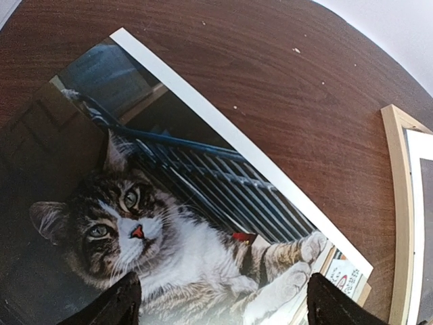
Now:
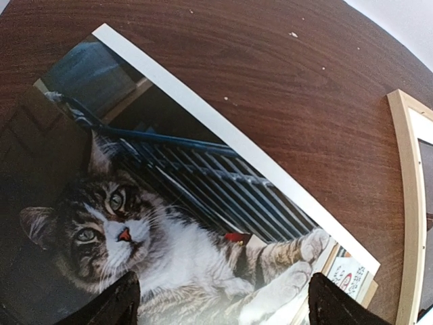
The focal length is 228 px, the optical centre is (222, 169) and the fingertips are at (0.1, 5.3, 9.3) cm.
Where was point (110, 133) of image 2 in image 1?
[126, 134]
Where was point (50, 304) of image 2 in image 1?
[56, 300]
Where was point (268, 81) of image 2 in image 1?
[273, 93]
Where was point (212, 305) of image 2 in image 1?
[218, 301]
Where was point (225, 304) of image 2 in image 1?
[231, 301]
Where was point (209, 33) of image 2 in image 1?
[219, 45]
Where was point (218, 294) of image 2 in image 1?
[225, 291]
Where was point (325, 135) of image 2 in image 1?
[323, 145]
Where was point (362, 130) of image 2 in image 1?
[357, 142]
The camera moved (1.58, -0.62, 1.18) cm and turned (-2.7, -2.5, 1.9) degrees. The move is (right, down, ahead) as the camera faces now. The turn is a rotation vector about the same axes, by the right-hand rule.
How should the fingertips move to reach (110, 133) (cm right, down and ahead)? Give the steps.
In image 1: (126, 134)
Lens distortion: too large to triangulate
Depth: about 15.6 cm
Right of the camera: about -8.4 cm
Down from the camera: about -2.6 cm
Offset = (right, down, depth) - fingertips = (-8.4, -2.6, 15.6) - (0.1, 5.3, 9.3) = (-8.5, -7.9, 6.3) cm
Would the fingertips close on that exact spot? no
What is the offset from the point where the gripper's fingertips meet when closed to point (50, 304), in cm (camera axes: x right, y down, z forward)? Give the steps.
In image 1: (56, 300)
Lens distortion: too large to triangulate
Depth: about 11.7 cm
Right of the camera: about -13.1 cm
Down from the camera: about 10.3 cm
Offset = (right, down, depth) - fingertips = (-13.1, 10.3, 11.7) - (0.1, 5.3, 9.3) = (-13.2, 5.0, 2.4) cm
Would the fingertips close on that exact spot? no
